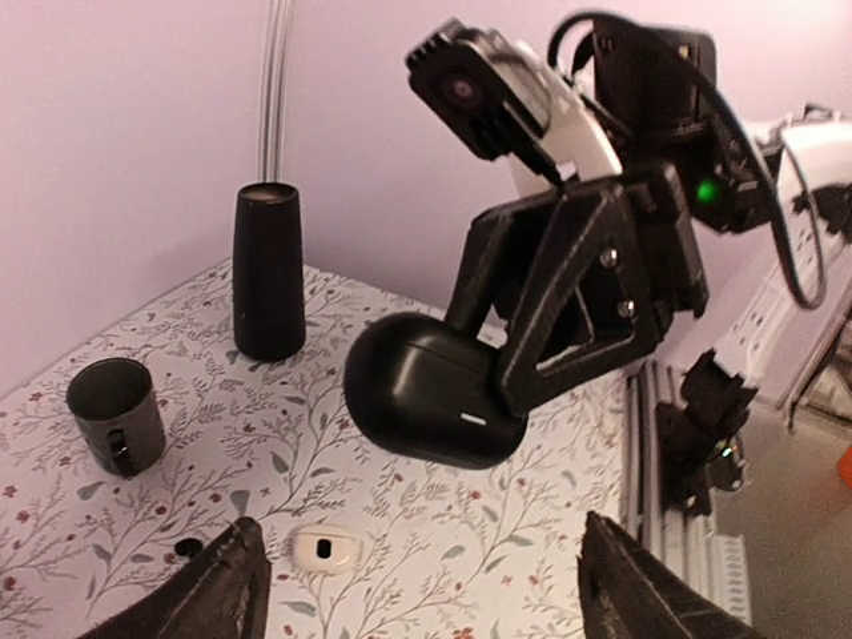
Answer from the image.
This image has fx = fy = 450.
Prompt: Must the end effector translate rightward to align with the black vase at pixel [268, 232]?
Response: No

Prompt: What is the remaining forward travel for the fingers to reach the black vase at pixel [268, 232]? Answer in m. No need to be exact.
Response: 0.40

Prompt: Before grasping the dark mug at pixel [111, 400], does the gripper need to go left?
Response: Yes

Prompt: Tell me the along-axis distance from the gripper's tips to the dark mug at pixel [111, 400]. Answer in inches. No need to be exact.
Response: 10

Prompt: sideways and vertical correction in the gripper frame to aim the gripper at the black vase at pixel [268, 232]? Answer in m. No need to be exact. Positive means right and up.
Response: [-0.17, -0.04]

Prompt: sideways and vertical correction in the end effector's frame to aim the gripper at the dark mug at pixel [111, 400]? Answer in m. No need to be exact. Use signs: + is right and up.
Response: [-0.32, -0.16]

